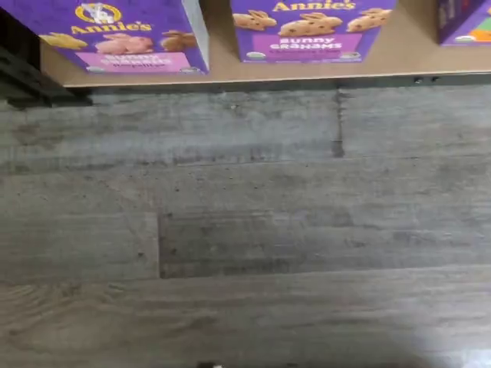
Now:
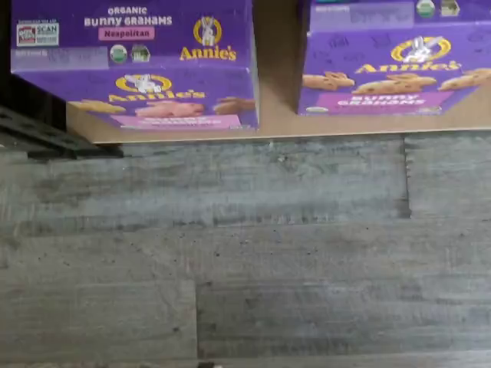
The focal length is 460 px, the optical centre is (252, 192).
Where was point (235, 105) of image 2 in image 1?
[179, 40]
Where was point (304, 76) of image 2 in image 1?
[234, 14]
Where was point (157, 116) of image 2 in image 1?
[115, 53]
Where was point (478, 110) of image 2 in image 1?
[394, 58]
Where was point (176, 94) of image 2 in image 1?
[126, 26]
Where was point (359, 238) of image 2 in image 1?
[299, 175]
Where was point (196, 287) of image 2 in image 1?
[158, 218]
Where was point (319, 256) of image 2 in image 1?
[265, 190]
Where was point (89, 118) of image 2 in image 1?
[61, 64]
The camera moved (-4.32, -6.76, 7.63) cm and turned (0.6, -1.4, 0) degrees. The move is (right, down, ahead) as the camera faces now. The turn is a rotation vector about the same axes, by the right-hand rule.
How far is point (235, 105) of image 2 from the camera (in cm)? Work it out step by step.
Same point in image 1: (179, 40)
Lens distortion: small
Without the rotation = (179, 40) rotated by (-0.6, 1.4, 0) degrees = (191, 46)
Shift in y = 46 - 105 = -59 px
Pixels from centre = 46 - 192 = -146 px
Depth = (focal length * move down - pixels from centre * move ahead) / shift = (460 * (-6.76) - (-146) * 7.63) / (-59) = (-3109.6 - (-1113.98)) / (-59) = -1995.62 / (-59) = 33.8 cm
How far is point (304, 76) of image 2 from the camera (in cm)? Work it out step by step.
Same point in image 1: (234, 14)
Lens distortion: small
Without the rotation = (234, 14) rotated by (-0.6, 1.4, 0) degrees = (245, 20)
Shift in x = 245 - 304 = -59 px
Pixels from centre = 245 - 252 = -7 px
Depth = (focal length * move right - pixels from centre * move ahead) / shift = (460 * (-4.32) - (-7) * 7.63) / (-59) = (-1987.2 - (-53.41)) / (-59) = -1933.79 / (-59) = 32.8 cm
